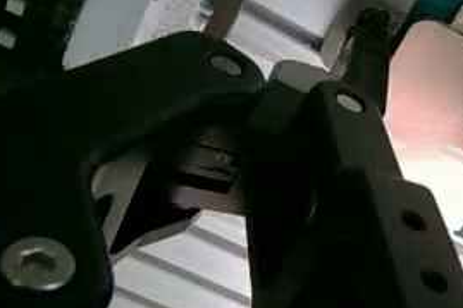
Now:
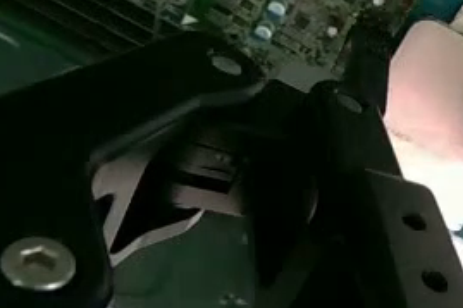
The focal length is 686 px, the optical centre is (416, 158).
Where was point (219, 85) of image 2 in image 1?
on the gripper
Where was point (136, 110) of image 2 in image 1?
on the gripper
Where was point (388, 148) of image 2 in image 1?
on the gripper
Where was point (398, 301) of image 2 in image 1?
on the gripper
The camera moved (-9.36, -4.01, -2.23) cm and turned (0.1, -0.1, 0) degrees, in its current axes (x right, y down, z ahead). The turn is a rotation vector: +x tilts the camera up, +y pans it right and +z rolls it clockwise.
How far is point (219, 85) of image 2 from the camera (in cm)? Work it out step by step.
In image 1: it moves with the camera, so can't triangulate
Estimated depth: about 10.3 cm
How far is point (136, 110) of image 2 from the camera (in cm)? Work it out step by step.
In image 1: it moves with the camera, so can't triangulate
Estimated depth: about 8.9 cm
